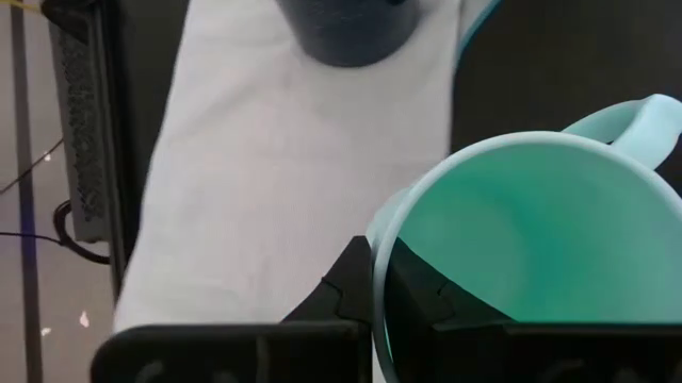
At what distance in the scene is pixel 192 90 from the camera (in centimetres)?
25.0

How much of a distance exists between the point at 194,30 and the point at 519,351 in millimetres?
296

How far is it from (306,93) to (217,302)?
0.497 feet

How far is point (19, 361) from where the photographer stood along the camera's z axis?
4.537 feet

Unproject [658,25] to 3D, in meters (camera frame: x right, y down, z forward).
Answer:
(0.263, -0.142, 0.286)

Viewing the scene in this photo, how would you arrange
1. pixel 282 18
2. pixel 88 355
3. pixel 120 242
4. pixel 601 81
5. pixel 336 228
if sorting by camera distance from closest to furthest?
pixel 336 228
pixel 282 18
pixel 601 81
pixel 120 242
pixel 88 355

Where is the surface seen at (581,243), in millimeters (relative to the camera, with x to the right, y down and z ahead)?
(84, 17, 121)

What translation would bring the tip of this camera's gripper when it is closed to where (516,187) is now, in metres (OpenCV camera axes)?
(0.052, -0.022, 0.014)

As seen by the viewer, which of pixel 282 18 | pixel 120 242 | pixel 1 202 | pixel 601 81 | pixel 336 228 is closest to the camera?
pixel 336 228

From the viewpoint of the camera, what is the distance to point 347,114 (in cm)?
23.2

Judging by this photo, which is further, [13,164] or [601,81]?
[13,164]

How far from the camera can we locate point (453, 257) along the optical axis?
0.142 m

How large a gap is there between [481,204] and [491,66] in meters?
0.222

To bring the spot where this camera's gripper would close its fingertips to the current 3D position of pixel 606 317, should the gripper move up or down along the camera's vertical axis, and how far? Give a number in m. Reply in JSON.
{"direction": "down", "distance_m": 0.021}

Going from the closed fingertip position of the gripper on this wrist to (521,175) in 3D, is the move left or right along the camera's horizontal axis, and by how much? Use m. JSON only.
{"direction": "right", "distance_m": 0.049}

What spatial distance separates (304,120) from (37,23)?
221.1 cm

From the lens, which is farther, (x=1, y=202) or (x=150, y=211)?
(x=1, y=202)

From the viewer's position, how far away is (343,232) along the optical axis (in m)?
0.218

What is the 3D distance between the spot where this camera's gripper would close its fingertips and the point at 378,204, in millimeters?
110

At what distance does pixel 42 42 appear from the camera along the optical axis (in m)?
1.656

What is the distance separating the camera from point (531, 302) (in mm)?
139

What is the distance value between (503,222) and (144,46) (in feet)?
1.636

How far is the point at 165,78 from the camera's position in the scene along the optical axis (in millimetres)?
438

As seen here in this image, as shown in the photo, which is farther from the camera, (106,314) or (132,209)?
(106,314)

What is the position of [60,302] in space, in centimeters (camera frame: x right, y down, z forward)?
(-115.7, 44.1, 139.1)

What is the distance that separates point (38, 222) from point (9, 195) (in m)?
0.221

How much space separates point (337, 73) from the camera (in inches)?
9.34
